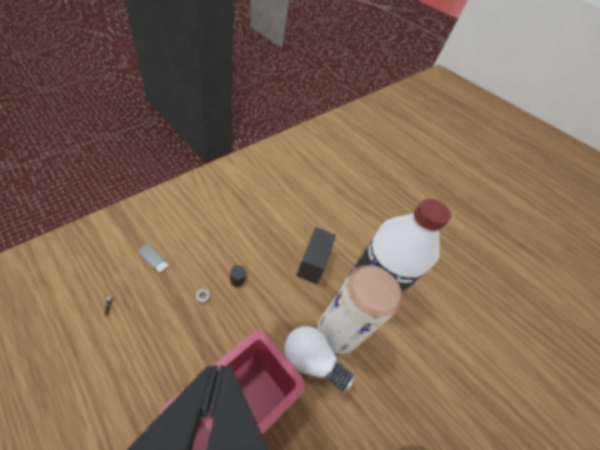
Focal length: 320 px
Given the point at <154, 383> and the point at <406, 200>, return the one closer to the camera.
the point at <154, 383>
Which is farther from the spot the photo was taken from, the bin located at <258, 383> or the point at <559, 21>?
the point at <559, 21>
Which one is less deep in the scene, the bottle located at <408, 243> or the block located at <316, 255>?
the bottle
Distance of the bolt located at <108, 305> from the lens?
37.1 centimetres
Quick one: the can located at <360, 308> nearer the lens than the nut located at <203, 300>?
yes
The bulb located at <316, 358> closer than 20 centimetres to the lens?
no
Tell me the distance from the viewpoint to the cap located at <238, 275>.
41.0 centimetres
Range to the point at <573, 396>?
43.5 centimetres
